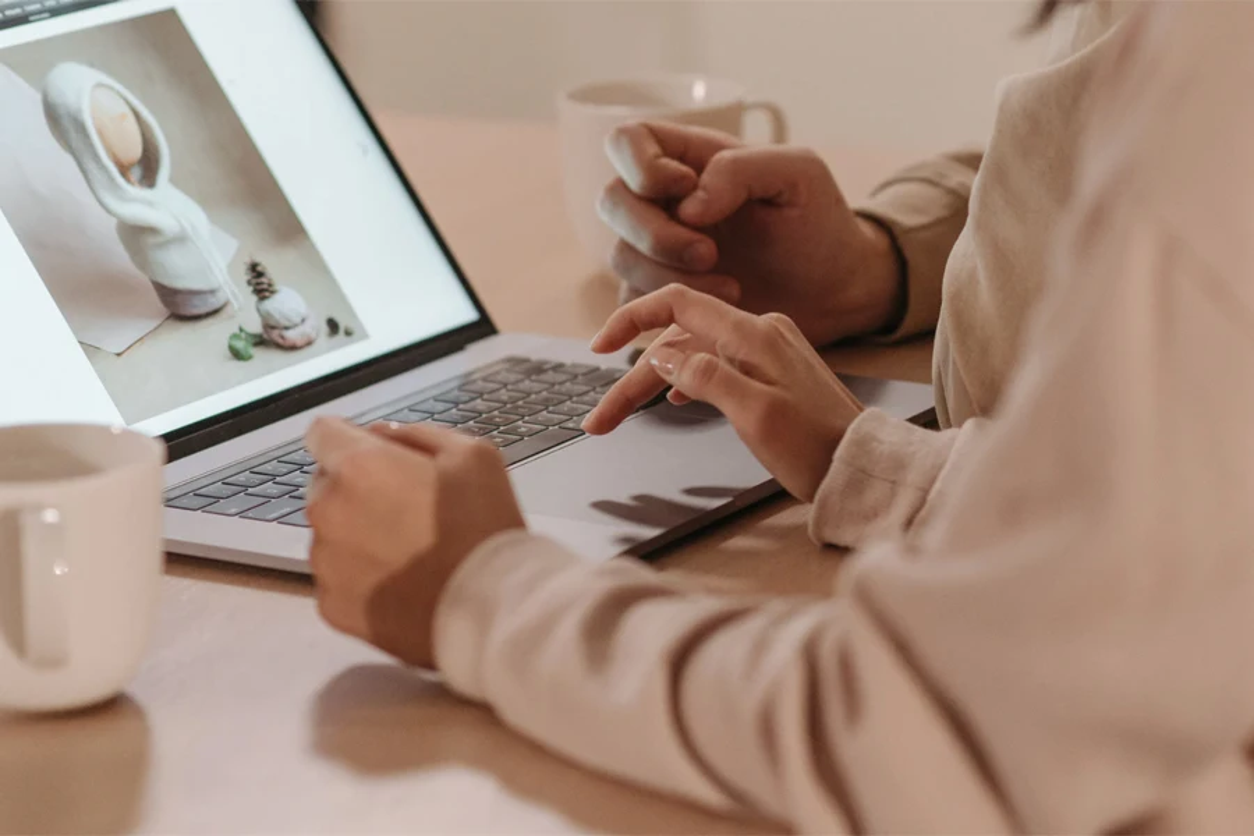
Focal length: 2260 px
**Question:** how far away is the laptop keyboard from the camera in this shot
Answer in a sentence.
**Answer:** The camera sees the laptop keyboard at a depth of 44.7 inches.

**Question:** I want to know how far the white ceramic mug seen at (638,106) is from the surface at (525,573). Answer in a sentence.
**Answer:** Going straight from the white ceramic mug seen at (638,106) to the surface at (525,573) covers 25.2 inches.

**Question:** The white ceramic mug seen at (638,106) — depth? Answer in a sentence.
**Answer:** Relative to the camera, the white ceramic mug seen at (638,106) sits at a depth of 57.3 inches.

